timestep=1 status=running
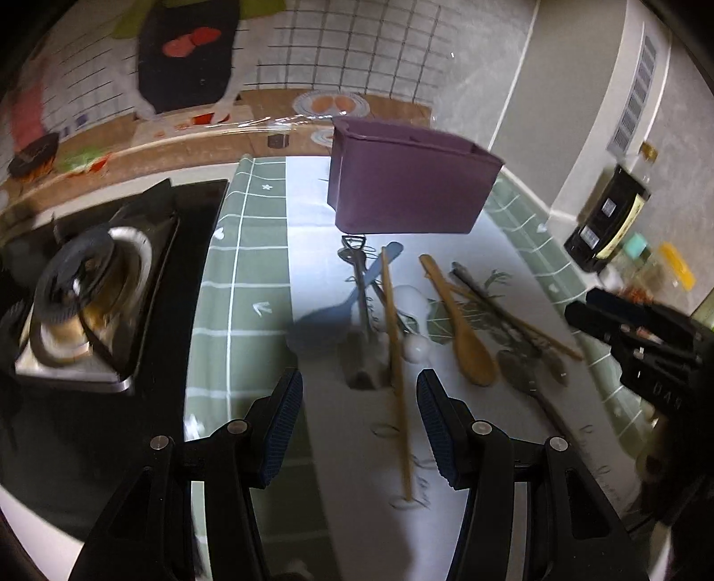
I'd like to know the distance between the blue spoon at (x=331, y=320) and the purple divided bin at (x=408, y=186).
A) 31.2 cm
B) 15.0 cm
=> B
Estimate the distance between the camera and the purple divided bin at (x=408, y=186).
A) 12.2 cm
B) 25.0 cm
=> B
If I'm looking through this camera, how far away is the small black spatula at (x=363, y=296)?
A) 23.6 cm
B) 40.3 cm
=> A
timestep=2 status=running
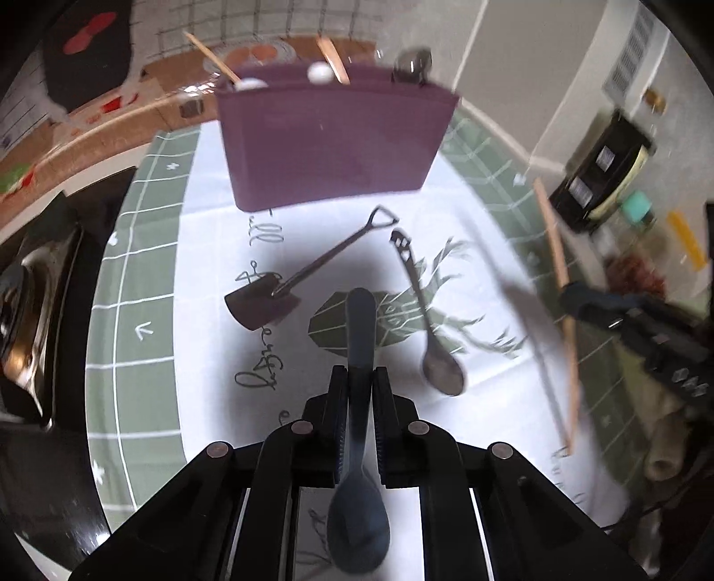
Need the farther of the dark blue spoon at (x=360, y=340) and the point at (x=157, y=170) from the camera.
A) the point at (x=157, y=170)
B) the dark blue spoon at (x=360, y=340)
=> A
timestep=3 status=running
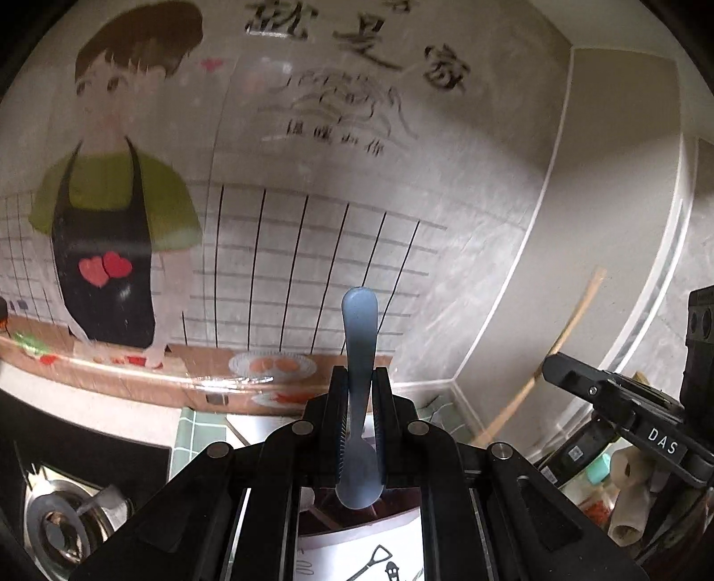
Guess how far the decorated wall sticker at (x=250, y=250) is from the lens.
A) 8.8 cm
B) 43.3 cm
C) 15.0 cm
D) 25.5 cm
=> D
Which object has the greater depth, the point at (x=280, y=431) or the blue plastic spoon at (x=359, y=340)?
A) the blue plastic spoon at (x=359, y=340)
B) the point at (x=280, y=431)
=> A
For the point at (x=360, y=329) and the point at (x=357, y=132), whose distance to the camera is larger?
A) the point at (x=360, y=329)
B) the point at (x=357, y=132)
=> B
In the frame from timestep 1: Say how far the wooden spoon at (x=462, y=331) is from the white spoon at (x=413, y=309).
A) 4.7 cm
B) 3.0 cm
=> A
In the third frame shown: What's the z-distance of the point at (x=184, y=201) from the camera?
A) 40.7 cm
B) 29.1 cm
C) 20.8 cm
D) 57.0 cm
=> C
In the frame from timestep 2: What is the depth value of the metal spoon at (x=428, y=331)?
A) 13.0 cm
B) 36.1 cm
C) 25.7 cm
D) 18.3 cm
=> D
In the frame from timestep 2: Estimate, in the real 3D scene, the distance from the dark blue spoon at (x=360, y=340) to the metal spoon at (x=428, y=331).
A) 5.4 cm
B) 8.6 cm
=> B
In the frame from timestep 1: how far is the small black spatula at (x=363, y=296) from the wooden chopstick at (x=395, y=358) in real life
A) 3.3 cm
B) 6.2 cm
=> B
